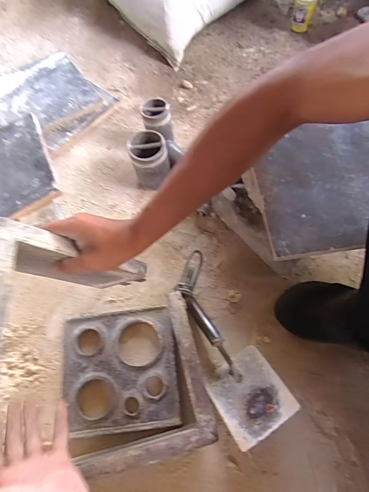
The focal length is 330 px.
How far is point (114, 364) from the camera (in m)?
0.577
